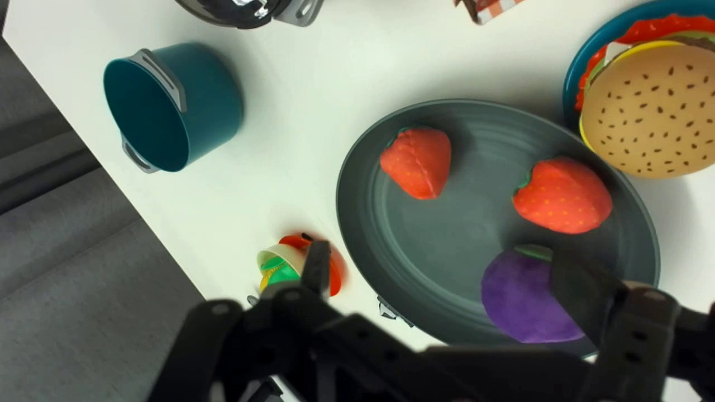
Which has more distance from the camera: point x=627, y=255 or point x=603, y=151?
point x=627, y=255
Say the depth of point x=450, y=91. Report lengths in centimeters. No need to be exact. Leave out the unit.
31
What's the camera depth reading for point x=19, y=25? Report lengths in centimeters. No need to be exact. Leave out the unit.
57
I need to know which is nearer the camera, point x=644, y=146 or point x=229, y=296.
point x=644, y=146
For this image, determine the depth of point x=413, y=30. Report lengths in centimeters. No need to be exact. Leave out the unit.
30
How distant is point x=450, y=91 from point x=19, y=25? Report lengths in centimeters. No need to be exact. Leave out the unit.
62
